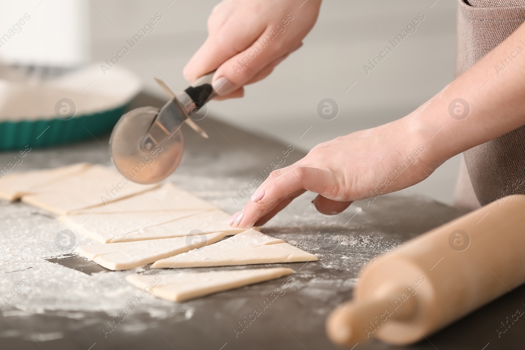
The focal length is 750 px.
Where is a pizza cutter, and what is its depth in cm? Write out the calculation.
Location: (157, 133)
Opposite edges: (120, 173), (212, 72)
Apparent size = sqrt((212 - 120)**2 + (173 - 72)**2) = 137 px
True size ~ 13.2 cm
Distance from the camera = focal length * true size / apparent size = 750 * 13.2 / 137 = 72.3 cm
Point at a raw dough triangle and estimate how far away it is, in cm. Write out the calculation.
Location: (201, 282)
Opposite edges: (129, 282), (293, 271)
Apparent size = sqrt((293 - 129)**2 + (282 - 271)**2) = 164 px
True size ~ 13.6 cm
Distance from the camera = focal length * true size / apparent size = 750 * 13.6 / 164 = 62.2 cm
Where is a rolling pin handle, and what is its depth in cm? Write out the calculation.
Location: (365, 318)
Opposite edges: (327, 331), (415, 300)
Apparent size = sqrt((415 - 327)**2 + (331 - 300)**2) = 93 px
True size ~ 6.2 cm
Distance from the camera = focal length * true size / apparent size = 750 * 6.2 / 93 = 50.0 cm
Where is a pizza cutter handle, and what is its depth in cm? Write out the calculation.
Location: (201, 90)
Opposite edges: (195, 103), (213, 71)
Apparent size = sqrt((213 - 195)**2 + (103 - 71)**2) = 37 px
True size ~ 3.7 cm
Distance from the camera = focal length * true size / apparent size = 750 * 3.7 / 37 = 75.0 cm
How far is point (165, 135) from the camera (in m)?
0.74
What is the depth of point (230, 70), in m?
0.76
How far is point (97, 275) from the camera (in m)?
0.65
